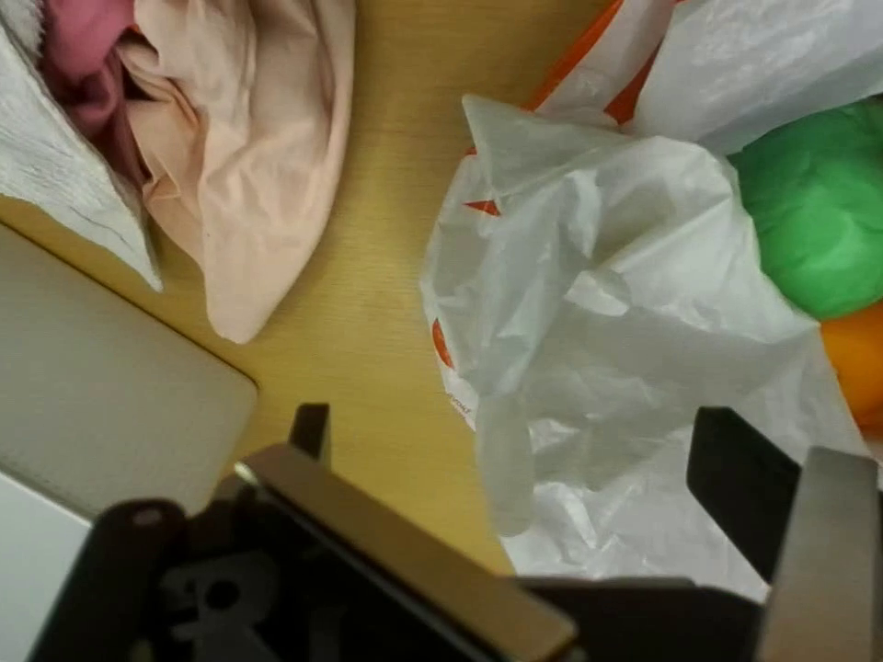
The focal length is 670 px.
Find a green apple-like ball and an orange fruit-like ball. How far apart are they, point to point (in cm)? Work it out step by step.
Green apple-like ball: at (842, 207), depth ~ 21.6 cm
Orange fruit-like ball: at (870, 355), depth ~ 30.2 cm
Difference across the image ~ 8.6 cm
Depth difference = 30.2 - 21.6 = 8.6 cm
Total distance = sqrt(difference across the image**2 + depth difference**2) = sqrt(8.6**2 + 8.6**2) = 12.2 cm
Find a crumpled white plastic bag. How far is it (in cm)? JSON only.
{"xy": [603, 369], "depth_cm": 23.3}
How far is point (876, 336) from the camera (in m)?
0.303
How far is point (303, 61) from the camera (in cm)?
30.2
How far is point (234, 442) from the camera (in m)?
0.469
